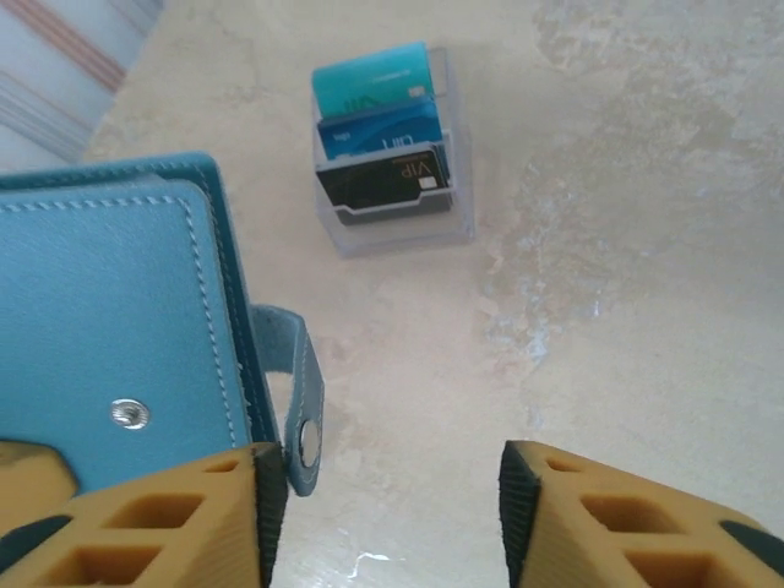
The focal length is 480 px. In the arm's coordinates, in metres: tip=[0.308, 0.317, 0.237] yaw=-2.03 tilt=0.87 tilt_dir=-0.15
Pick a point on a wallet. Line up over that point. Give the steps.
Wallet: at (137, 349)
Spot straight below the gripper: (518, 466)
Error right in the picture ≈ -0.056 m
Error up in the picture ≈ 0.024 m
Picture right, in the arm's axes = (cos(yaw), sin(yaw)) = (cos(-2.03), sin(-2.03)) = (-0.443, -0.896)
Picture up, in the arm's axes = (-sin(yaw), cos(yaw)) = (0.896, -0.443)
Move = error right × picture right + error up × picture up = -0.056 × (-0.443, -0.896) + 0.024 × (0.896, -0.443) = (0.046, 0.040) m
Target = tip + move = (0.308, 0.317) + (0.046, 0.040) = (0.354, 0.357) m
Distance to move = √(0.046² + 0.040²) = 0.061 m
Lined up to begin with (within 0.02 m)? 0.061 ≥ 0.02, so no
